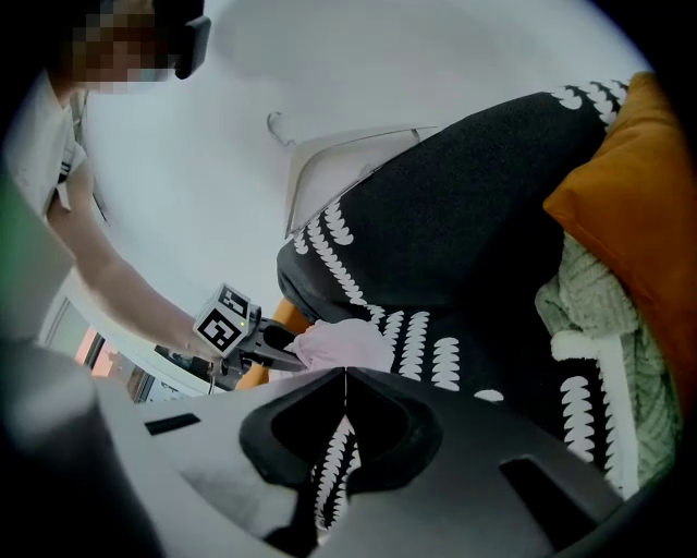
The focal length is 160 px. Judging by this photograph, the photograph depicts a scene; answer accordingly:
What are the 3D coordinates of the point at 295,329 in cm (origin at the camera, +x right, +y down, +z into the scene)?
(-16.4, 15.1, 47.7)

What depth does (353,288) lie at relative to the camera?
0.39 metres

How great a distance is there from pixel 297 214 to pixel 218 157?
287 mm

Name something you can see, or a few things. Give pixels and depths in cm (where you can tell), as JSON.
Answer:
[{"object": "green knitted throw", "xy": [598, 328]}, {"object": "seat", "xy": [456, 252], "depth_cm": 23.7}, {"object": "cloth", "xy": [343, 343]}]

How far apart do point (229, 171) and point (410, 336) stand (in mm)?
616

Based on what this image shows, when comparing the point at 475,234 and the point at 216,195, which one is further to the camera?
the point at 216,195

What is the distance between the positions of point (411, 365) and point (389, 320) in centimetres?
13.4

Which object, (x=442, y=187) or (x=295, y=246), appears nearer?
(x=442, y=187)

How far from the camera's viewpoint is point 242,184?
36.2cm

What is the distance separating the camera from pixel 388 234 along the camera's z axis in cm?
27.9

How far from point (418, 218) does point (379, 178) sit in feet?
0.30

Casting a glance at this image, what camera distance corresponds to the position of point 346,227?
0.31m

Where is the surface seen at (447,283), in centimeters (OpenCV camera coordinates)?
(18.3, 0.7, 28.1)

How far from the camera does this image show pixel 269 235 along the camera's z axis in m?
0.48

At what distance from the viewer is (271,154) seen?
28.5 cm

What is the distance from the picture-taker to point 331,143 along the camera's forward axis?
23.9 cm

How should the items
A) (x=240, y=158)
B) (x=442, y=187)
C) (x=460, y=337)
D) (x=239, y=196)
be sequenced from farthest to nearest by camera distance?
(x=239, y=196) > (x=240, y=158) > (x=460, y=337) > (x=442, y=187)

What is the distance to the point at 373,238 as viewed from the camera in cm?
29.7
